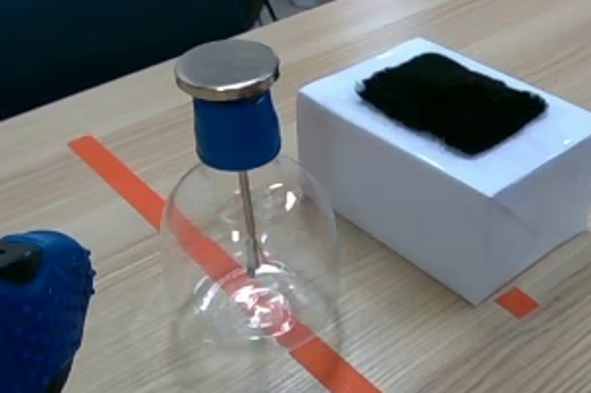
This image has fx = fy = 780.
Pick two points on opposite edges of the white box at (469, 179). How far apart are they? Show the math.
Real span ≈ 19.4 cm
Edge pixels: (299, 102), (582, 231)
Span in the image = √((582 - 299)² + (231 - 102)²) = 311 px
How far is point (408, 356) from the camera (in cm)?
42.3
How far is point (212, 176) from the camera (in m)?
0.374
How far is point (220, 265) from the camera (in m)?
0.377
